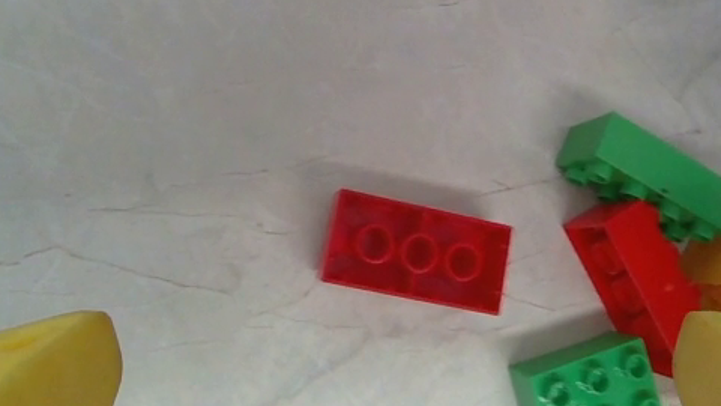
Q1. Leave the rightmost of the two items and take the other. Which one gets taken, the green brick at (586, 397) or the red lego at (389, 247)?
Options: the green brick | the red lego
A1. the red lego

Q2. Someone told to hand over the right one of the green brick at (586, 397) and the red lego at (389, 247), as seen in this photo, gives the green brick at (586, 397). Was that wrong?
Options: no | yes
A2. no

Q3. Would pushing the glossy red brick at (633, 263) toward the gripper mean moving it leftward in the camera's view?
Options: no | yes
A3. yes

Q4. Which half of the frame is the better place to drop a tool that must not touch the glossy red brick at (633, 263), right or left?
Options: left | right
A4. left

